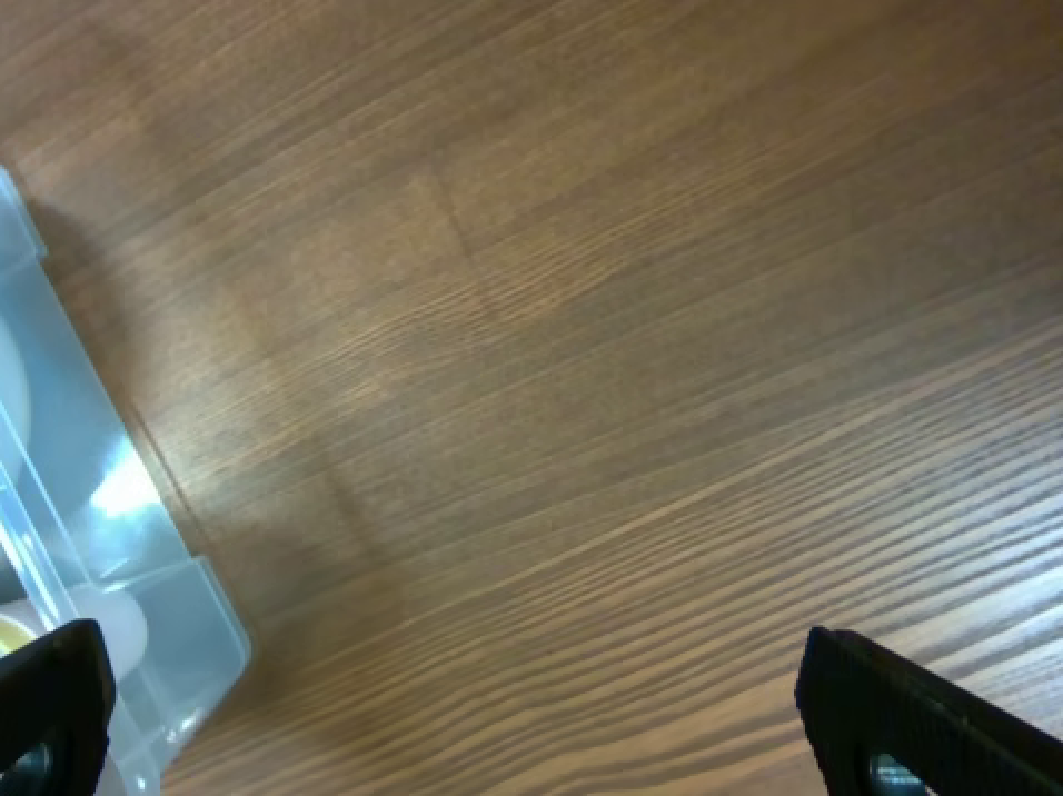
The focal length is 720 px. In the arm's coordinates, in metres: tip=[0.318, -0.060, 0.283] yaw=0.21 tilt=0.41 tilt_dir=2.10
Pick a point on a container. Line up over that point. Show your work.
Container: at (38, 465)
Where the gripper would land: (549, 438)
Offset right in the picture ≈ -0.229 m
Offset up in the picture ≈ -0.009 m
Picture right, in the arm's axes = (cos(yaw), sin(yaw)) = (cos(0.21), sin(0.21)) = (0.978, 0.208)
Picture up, in the arm's axes = (-sin(yaw), cos(yaw)) = (-0.208, 0.978)
Move = offset right * picture right + offset up * picture up = -0.229 * (0.978, 0.208) + (-0.009) * (-0.208, 0.978) = (-0.222, -0.056) m
New position = tip + move = (0.318, -0.060) + (-0.222, -0.056) = (0.096, -0.116) m
Distance to move = sqrt((-0.222)^2 + (-0.056)^2) = 0.229 m
Lined up before the move (within 0.02 m)? 0.229 >= 0.02, so no
